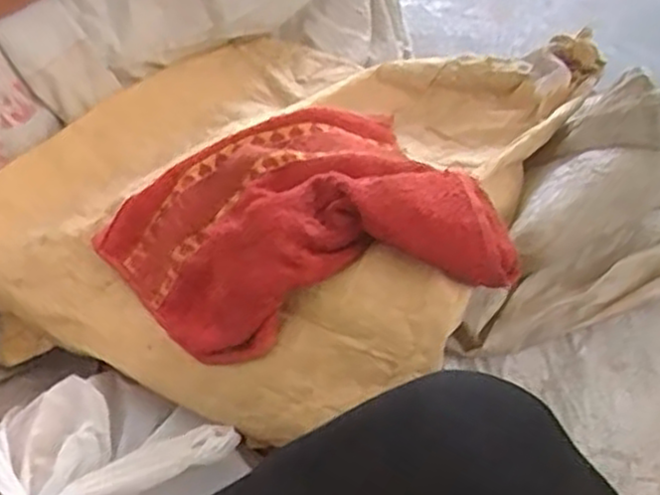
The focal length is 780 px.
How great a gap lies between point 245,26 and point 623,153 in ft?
1.80

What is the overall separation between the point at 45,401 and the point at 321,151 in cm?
30.1

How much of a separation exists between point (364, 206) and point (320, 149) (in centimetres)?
11.6

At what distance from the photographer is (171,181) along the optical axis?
666 mm

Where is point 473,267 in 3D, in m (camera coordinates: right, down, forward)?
(0.099, 0.014, 0.539)

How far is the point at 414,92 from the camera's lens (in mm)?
776

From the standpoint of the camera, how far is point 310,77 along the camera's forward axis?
94.8 centimetres

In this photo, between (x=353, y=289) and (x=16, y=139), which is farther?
(x=16, y=139)

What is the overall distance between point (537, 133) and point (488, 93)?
14.6cm

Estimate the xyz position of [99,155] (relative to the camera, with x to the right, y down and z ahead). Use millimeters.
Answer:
(-246, -98, 844)

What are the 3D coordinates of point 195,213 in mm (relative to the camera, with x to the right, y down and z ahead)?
(-111, -28, 652)

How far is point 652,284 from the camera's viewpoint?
60.1 cm

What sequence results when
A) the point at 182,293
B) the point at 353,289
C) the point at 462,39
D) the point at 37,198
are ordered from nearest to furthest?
the point at 353,289 < the point at 182,293 < the point at 37,198 < the point at 462,39

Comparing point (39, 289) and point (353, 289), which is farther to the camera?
point (39, 289)

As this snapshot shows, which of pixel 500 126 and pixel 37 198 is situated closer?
pixel 500 126

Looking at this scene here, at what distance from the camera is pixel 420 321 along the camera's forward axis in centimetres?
54.1

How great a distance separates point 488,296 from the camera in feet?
1.79

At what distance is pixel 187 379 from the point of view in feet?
2.02

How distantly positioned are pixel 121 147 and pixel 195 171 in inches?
8.63

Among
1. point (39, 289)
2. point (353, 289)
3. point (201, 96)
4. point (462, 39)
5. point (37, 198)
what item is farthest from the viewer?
point (462, 39)

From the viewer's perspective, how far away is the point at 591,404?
0.57 m

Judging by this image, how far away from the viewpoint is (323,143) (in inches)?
26.12

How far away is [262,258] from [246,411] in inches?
4.65
